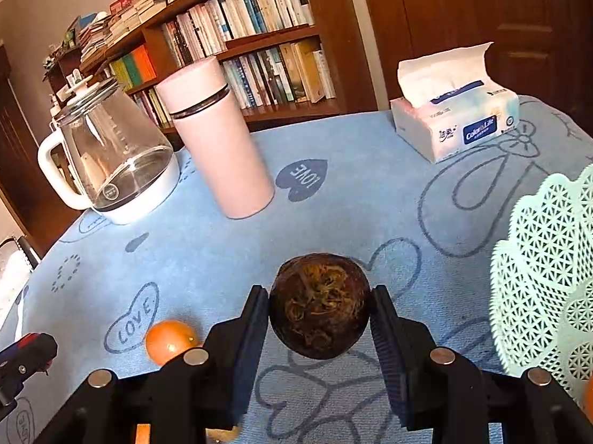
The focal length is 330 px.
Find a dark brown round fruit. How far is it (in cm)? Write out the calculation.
Pixel: (321, 293)
Endpoints: (316, 358), (321, 253)
Apparent span = sqrt((321 - 316)^2 + (358 - 253)^2) = 105 px
Actual span: about 4.0 cm
Distance = focal length * actual span / apparent span = 330 * 4.0 / 105 = 12.6 cm
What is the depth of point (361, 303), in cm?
11.7
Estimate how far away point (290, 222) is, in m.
0.32
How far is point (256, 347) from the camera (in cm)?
9.8
